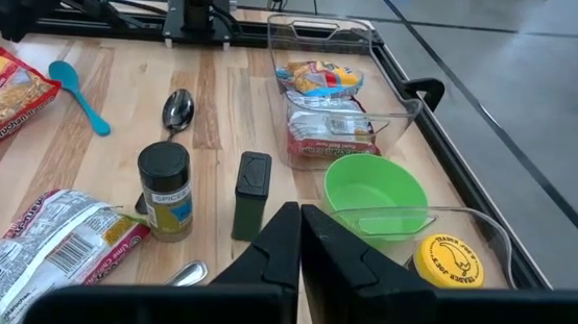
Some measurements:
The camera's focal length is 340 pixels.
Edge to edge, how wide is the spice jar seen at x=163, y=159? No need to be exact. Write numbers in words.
Four centimetres.

